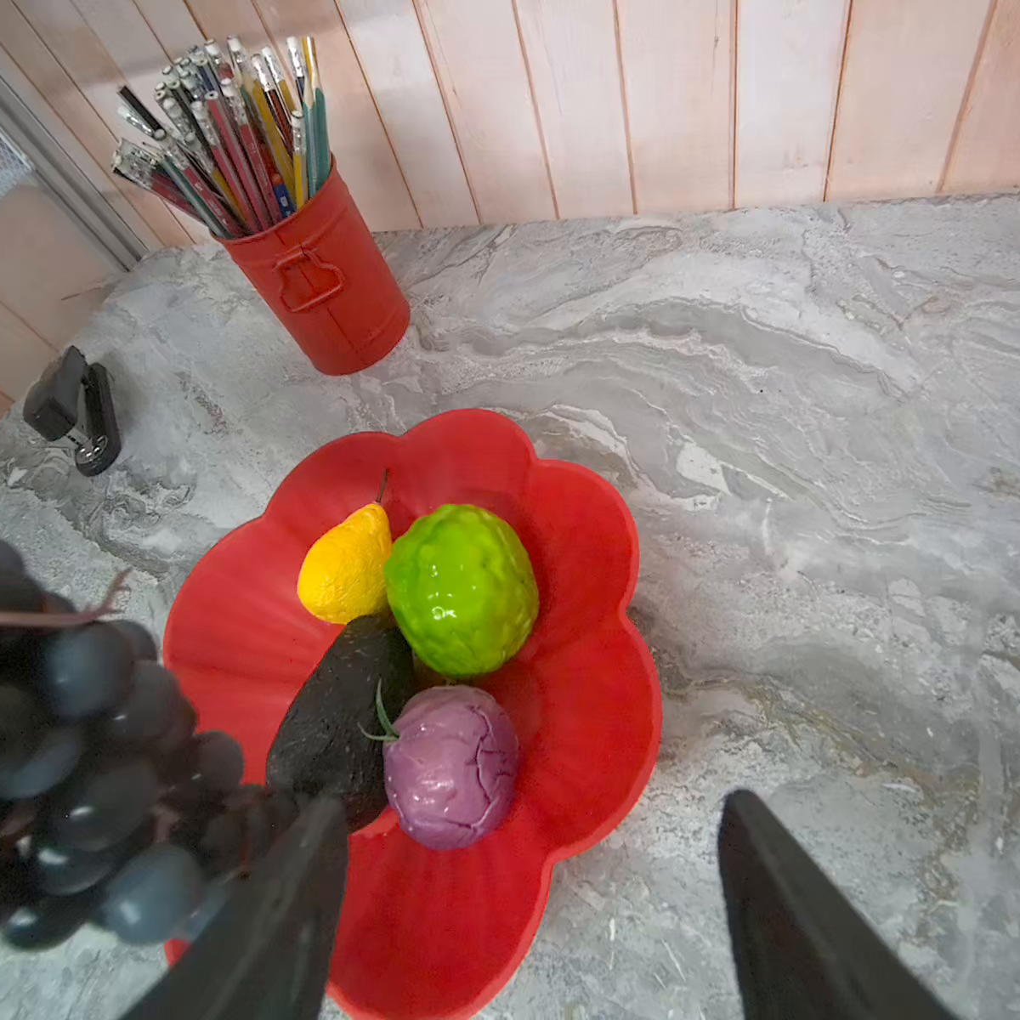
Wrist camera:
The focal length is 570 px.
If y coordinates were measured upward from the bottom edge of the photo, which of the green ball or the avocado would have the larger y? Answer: The green ball.
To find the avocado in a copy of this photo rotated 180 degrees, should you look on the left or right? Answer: Right.
